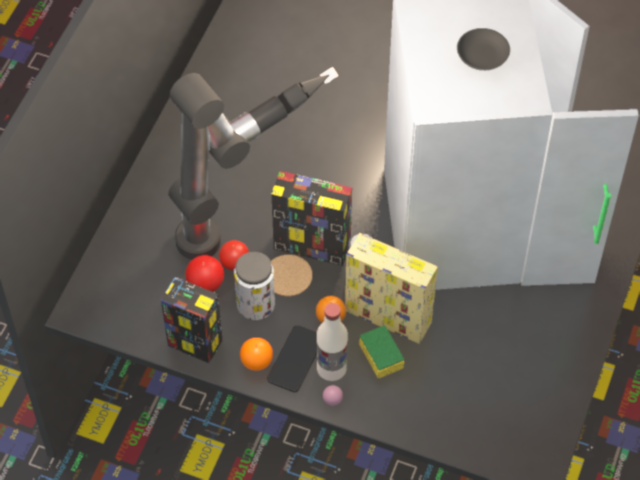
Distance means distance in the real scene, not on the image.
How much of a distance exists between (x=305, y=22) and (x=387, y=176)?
507mm

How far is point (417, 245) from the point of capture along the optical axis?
11.033ft

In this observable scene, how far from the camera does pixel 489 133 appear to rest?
3.066m

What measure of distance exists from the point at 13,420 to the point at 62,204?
2.529 ft

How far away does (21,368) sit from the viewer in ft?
12.031

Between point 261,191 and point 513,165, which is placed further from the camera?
point 261,191

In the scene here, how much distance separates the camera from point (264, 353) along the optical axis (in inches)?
132.55

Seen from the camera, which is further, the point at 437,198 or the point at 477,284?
the point at 477,284

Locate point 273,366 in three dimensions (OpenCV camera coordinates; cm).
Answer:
(-9.4, 25.6, 340.4)

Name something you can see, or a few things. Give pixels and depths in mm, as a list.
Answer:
- ball (332, 395): 3335 mm
- coaster (291, 275): 3527 mm

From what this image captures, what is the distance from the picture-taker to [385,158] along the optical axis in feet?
11.900

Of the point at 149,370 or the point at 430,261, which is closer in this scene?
the point at 430,261

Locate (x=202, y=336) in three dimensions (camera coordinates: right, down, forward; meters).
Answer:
(-0.233, 0.191, 3.330)

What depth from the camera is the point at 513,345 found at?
3.440m

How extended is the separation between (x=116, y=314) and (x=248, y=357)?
31.2 centimetres

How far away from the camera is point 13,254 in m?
3.371

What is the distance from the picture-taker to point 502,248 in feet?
11.158

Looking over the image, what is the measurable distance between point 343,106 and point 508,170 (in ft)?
2.288
